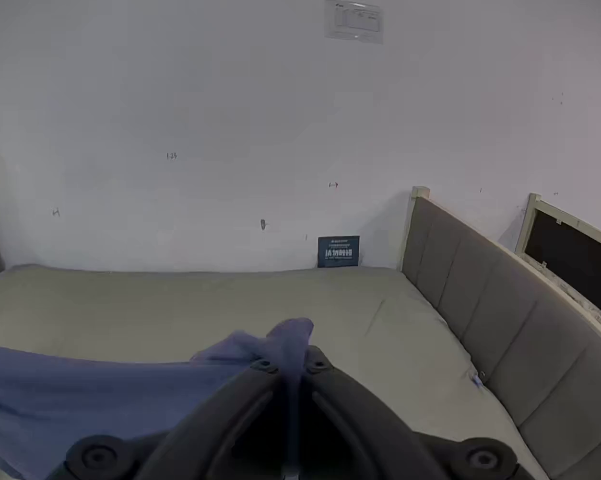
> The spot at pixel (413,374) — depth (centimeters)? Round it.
Estimated at 59 centimeters.
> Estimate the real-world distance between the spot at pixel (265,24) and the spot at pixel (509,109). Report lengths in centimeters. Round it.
It's about 114 centimeters.
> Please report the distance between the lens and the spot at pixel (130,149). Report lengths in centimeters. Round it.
Around 86 centimeters.
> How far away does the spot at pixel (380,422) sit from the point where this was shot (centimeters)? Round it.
About 6 centimeters.
